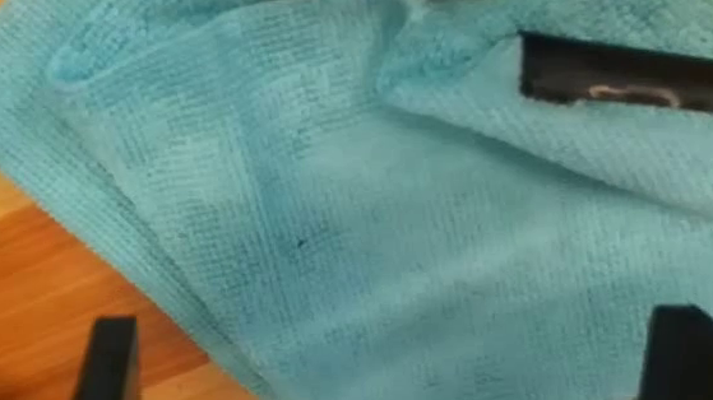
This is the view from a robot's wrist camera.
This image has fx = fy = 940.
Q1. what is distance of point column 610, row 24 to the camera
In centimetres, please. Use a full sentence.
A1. The distance from the camera to point column 610, row 24 is 19.6 cm.

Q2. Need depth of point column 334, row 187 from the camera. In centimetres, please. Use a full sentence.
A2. Looking through the camera, point column 334, row 187 is about 20.5 cm away.

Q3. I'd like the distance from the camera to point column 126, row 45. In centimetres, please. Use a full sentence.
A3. Point column 126, row 45 sits 19.0 cm from the camera.

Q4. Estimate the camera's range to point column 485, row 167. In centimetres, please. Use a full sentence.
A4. In camera coordinates, point column 485, row 167 has a depth of 20.5 cm.

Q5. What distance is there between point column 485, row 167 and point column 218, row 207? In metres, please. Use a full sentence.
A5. The Euclidean distance from point column 485, row 167 to point column 218, row 207 measures 0.058 m.

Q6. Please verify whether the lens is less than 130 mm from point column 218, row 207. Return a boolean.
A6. False

